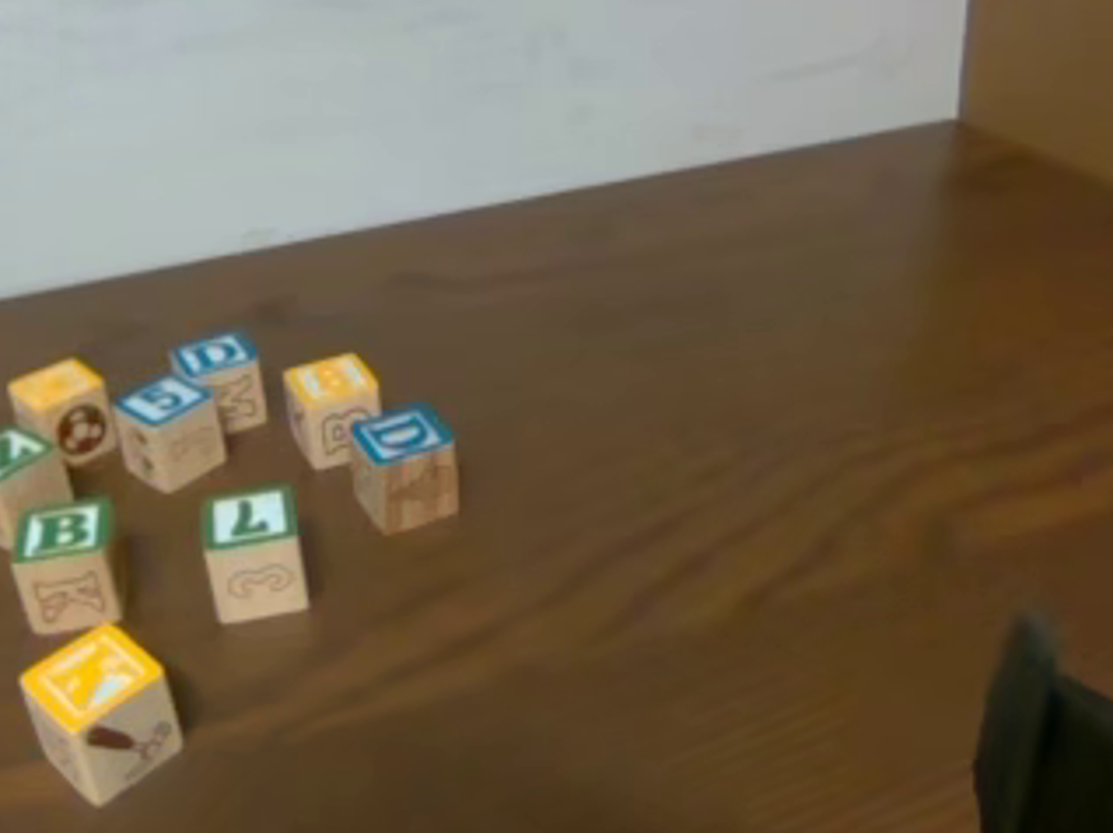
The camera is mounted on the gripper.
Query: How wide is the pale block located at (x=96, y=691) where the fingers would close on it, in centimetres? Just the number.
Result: 4.0
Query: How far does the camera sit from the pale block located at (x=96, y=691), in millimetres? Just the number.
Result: 303
